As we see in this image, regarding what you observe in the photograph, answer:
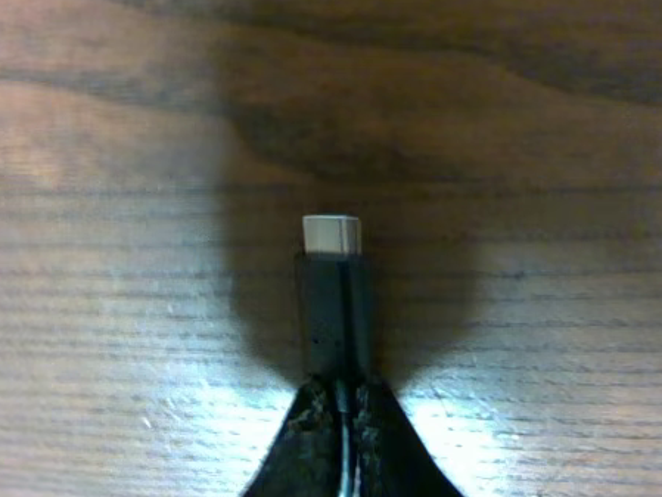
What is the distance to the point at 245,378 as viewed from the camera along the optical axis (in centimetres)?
9.7

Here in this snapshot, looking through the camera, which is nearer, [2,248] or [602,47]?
[602,47]

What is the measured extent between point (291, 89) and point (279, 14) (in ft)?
0.037

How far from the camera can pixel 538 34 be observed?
0.073 m

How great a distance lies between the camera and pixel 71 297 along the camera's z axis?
0.311 feet

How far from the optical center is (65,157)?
0.281 feet

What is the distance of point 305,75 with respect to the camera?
0.078 metres

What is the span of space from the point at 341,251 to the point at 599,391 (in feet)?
0.187

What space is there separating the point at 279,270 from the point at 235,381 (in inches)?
1.06

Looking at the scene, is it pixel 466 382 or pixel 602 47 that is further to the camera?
pixel 466 382

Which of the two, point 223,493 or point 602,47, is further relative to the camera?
point 223,493

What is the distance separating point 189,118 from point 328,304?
4.1 centimetres

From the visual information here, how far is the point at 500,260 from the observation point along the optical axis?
0.278 ft

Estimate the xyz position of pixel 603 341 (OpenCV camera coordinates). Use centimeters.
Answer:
(5.0, 1.7, 8.8)

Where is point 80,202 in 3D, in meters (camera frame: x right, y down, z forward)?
(-0.046, -0.008, 0.088)

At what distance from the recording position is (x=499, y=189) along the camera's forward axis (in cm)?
8.1

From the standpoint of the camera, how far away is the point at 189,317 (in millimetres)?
94

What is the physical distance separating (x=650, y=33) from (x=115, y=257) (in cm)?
9.7

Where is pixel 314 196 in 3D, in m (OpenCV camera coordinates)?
(-0.003, -0.009, 0.084)

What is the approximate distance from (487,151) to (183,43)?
53 millimetres

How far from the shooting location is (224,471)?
106 millimetres
